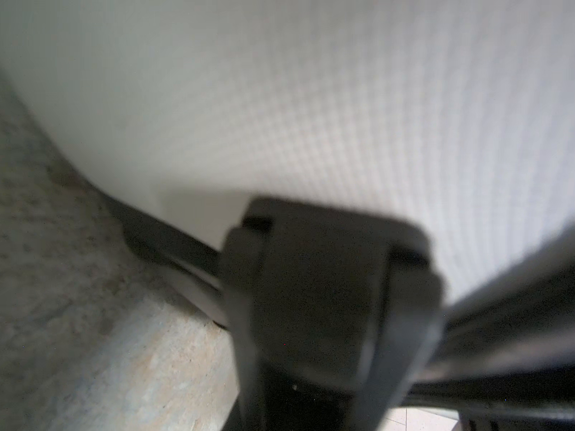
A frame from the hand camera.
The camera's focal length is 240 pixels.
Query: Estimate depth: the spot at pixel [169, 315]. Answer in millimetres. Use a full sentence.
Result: Looking through the camera, the spot at pixel [169, 315] is about 102 mm away.
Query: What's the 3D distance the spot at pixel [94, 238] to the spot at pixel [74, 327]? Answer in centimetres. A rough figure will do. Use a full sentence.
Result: The distance of the spot at pixel [94, 238] from the spot at pixel [74, 327] is about 2 cm.
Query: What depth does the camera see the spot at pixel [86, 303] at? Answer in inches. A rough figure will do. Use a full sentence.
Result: In camera coordinates, the spot at pixel [86, 303] has a depth of 3 in.
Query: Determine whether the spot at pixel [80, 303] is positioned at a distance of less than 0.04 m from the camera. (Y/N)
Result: N.
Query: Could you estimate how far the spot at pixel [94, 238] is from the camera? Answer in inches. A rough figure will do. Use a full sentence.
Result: From the viewpoint of this photo, the spot at pixel [94, 238] is 3 in away.
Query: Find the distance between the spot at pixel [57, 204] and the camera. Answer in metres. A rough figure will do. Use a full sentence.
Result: The spot at pixel [57, 204] is at a depth of 0.06 m.
